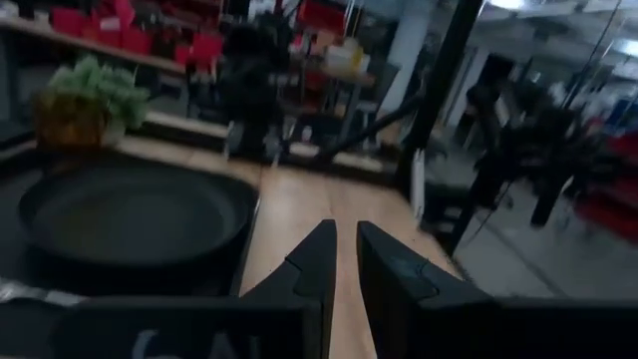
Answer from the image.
The spot at pixel (126,51) is at a depth of 209.7 cm.
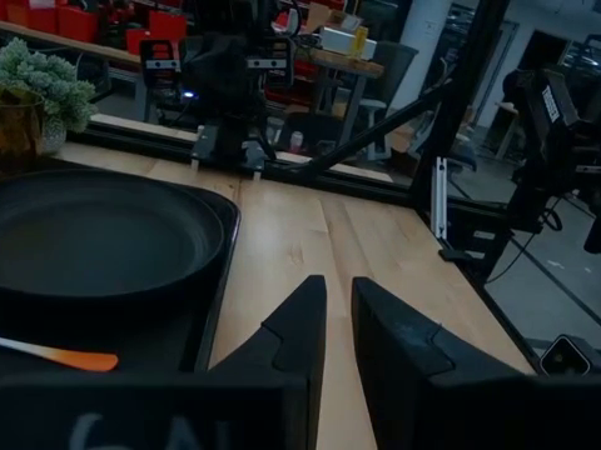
The spot at pixel (194,308) is at a depth of 39.8 cm.
